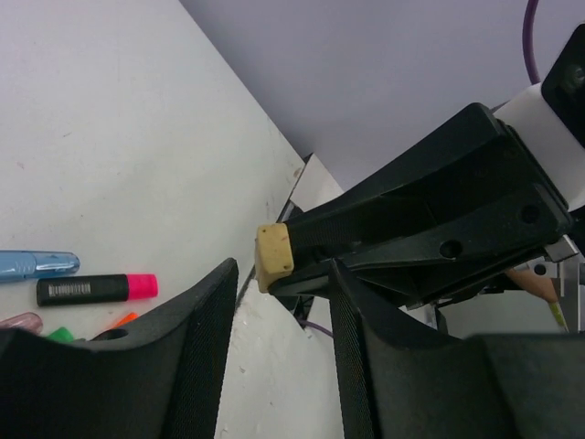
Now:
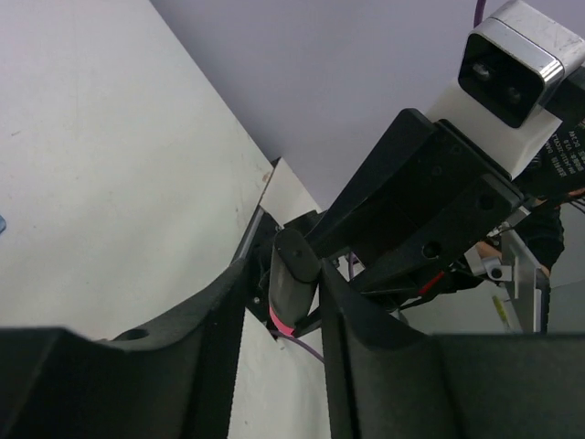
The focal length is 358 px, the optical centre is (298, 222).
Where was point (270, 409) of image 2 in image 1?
[295, 393]
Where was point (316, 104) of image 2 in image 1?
[346, 99]
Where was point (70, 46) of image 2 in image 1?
[113, 55]
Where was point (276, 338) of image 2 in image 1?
[304, 327]
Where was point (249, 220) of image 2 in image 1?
[279, 214]
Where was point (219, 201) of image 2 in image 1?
[250, 195]
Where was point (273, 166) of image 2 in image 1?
[305, 163]
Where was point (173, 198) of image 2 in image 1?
[204, 192]
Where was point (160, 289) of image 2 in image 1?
[191, 275]
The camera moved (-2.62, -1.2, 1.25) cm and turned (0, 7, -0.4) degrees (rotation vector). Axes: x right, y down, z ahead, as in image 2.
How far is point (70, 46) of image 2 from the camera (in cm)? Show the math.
In image 1: (113, 55)
Lens distortion: small
With the camera's turn undone = (113, 55) rotated by (0, -7, 0.4) degrees = (55, 41)
Parallax in x = 55 - 70 = -15 px
Pixels from centre = 55 - 298 = -243 px
Depth = (focal length * move right - pixels from centre * move ahead) / parallax = (358 * (-2.62) - (-243) * 1.25) / (-15) = (-937.96 - (-303.75)) / (-15) = -634.21 / (-15) = 42.3 cm
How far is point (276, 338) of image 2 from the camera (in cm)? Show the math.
In image 1: (304, 327)
Lens distortion: small
With the camera's turn undone = (304, 327) rotated by (0, -7, 0.4) degrees = (259, 327)
Parallax in x = 259 - 276 = -17 px
Pixels from centre = 259 - 298 = -39 px
Depth = (focal length * move right - pixels from centre * move ahead) / parallax = (358 * (-2.62) - (-39) * 1.25) / (-17) = (-937.96 - (-48.75)) / (-17) = -889.21 / (-17) = 52.3 cm
